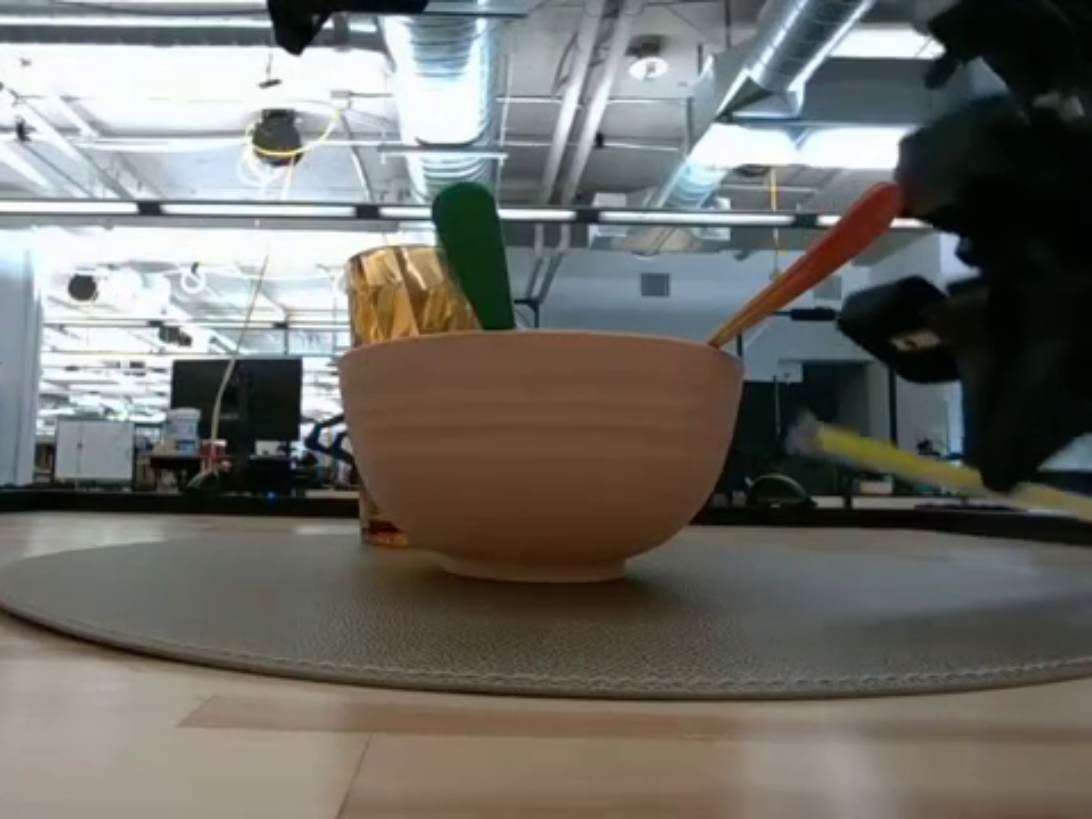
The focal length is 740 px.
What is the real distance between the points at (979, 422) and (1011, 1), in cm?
15.5
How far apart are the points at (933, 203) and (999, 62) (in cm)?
6.9
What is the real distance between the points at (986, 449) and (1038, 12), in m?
0.161
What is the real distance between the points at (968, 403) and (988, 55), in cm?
14.0
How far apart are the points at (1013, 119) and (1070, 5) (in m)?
0.065
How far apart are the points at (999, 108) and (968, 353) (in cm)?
9.3
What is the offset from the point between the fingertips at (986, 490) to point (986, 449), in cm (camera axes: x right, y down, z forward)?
0.2, -1.5, 0.3
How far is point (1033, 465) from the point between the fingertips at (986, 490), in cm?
1.7
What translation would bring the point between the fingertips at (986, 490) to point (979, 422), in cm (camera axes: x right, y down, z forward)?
0.3, -2.5, 0.7
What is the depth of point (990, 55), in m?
0.296
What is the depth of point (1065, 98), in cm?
23.9
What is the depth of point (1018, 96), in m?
0.250
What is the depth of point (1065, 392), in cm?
26.7
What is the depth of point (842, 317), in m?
0.362
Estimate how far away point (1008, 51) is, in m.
0.288
